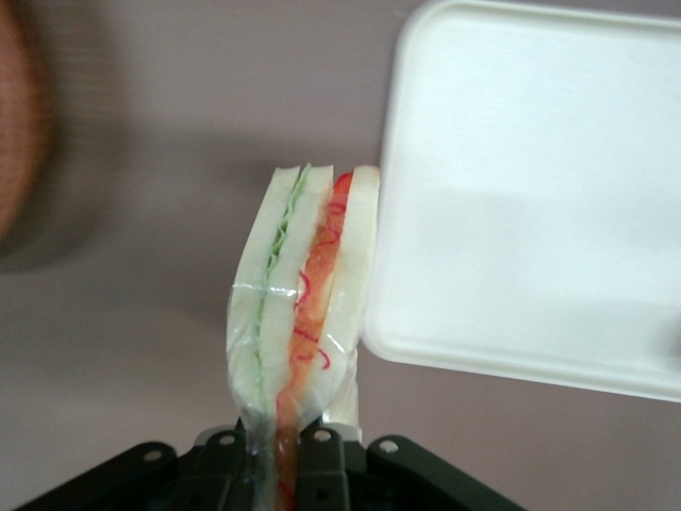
Input: i need the depth for the spot at (563, 345)
[A] 65 centimetres [B] 125 centimetres [C] 34 centimetres
Output: C
Input: Please give distance of the spot at (65, 26) from the spot at (563, 345).
[A] 80 centimetres [B] 144 centimetres [C] 257 centimetres [D] 45 centimetres
Output: D
Input: Depth estimate for the spot at (655, 308), please.
[A] 21 centimetres [B] 49 centimetres [C] 14 centimetres [D] 32 centimetres
Output: D
Input: I'm wondering how far the spot at (496, 477) is from the spot at (575, 99).
[A] 55 centimetres [B] 34 centimetres
Output: B
Input: Work out which of the spot at (65, 26) and the spot at (496, 477) is closer to the camera.
[A] the spot at (65, 26) [B] the spot at (496, 477)
Output: A
Input: How far off is the spot at (575, 99) from whoever took this picture?
[A] 19 centimetres [B] 28 centimetres [C] 13 centimetres [D] 41 centimetres
Output: B
Input: Camera-to-spot at (127, 153) range?
[A] 32 centimetres [B] 54 centimetres
Output: A
